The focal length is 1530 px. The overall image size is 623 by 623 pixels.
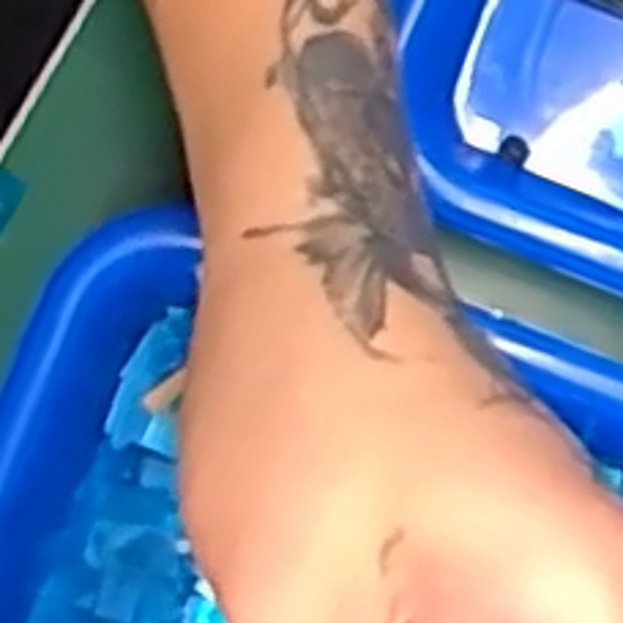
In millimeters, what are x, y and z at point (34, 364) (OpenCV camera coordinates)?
(-60, 11, 331)

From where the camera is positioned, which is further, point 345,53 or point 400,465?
point 345,53

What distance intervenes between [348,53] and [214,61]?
0.026 meters

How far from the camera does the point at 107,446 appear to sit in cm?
33.5

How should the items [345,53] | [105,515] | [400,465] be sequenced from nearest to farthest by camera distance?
[400,465] → [345,53] → [105,515]

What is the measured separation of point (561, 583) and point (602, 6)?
167 mm

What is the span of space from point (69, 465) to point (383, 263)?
11.1 cm

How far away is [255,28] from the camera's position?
0.890 ft

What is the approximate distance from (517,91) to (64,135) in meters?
0.105

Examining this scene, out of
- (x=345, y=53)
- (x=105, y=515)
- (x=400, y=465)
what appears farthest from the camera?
(x=105, y=515)

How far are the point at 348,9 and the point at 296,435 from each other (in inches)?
3.22

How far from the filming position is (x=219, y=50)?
27.6 centimetres

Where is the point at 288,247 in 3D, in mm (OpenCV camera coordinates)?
(-4, -11, 254)

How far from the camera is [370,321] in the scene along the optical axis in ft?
0.805

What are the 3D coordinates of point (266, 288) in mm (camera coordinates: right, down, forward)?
(-7, -4, 250)

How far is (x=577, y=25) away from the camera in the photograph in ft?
1.144

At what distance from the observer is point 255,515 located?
23.6 centimetres

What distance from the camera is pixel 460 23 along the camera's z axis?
13.62 inches

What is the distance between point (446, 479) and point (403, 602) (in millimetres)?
22

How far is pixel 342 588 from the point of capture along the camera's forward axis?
0.764 feet

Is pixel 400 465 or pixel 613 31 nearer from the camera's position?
pixel 400 465

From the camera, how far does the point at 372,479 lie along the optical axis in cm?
23.2
